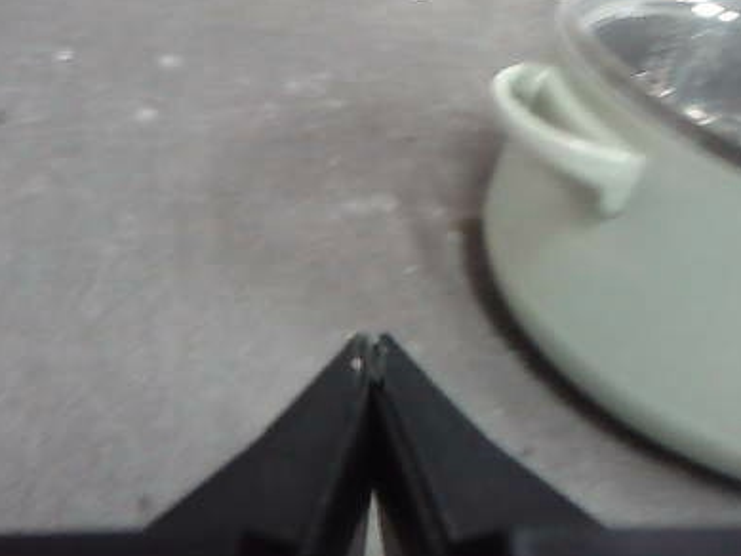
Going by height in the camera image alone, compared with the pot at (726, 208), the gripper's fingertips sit lower.
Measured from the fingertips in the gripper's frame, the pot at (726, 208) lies 118 mm to the right, 35 mm down and 152 mm forward.
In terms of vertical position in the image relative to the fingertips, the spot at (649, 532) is further down.
